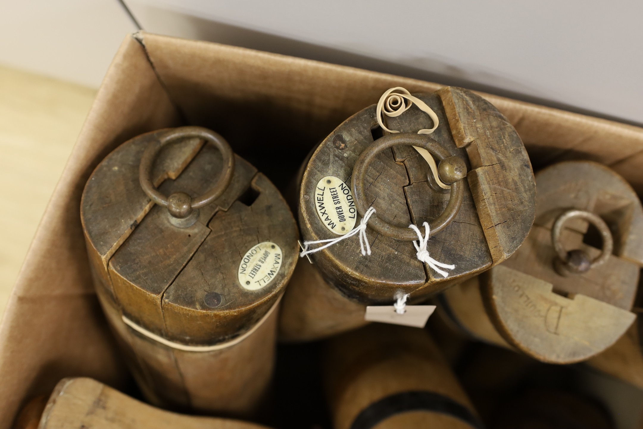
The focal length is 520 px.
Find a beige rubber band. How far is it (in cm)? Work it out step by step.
Position in the image: (199, 346)
Endpoints: (129, 326), (274, 310)
Span in the image = sqrt((274 - 129)^2 + (326 - 310)^2) = 146 px
Physical span ≈ 7.7 cm
Depth = focal length * physical span / span in the image = 520 * 7.7 / 146 = 27.4 cm
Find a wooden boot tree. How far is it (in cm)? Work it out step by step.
Position in the image: (189, 265)
Endpoints: (160, 130), (222, 412)
Span in the image = sqrt((222 - 160)^2 + (412 - 130)^2) = 289 px
Physical span ≈ 14.6 cm
Depth = focal length * physical span / span in the image = 520 * 14.6 / 289 = 26.3 cm
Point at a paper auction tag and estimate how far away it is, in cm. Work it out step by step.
Position in the image: (398, 318)
Endpoints: (364, 314), (430, 315)
Span in the image = sqrt((430 - 364)^2 + (315 - 314)^2) = 66 px
Physical span ≈ 3.5 cm
Depth = focal length * physical span / span in the image = 520 * 3.5 / 66 = 27.6 cm
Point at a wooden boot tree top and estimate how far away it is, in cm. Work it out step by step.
Position in the image: (416, 197)
Endpoints: (304, 238), (527, 157)
Span in the image = sqrt((527 - 304)^2 + (238 - 157)^2) = 237 px
Physical span ≈ 11.1 cm
Depth = focal length * physical span / span in the image = 520 * 11.1 / 237 = 24.4 cm
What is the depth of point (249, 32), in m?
0.322
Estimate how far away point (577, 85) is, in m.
0.305
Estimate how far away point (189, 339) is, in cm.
26.7
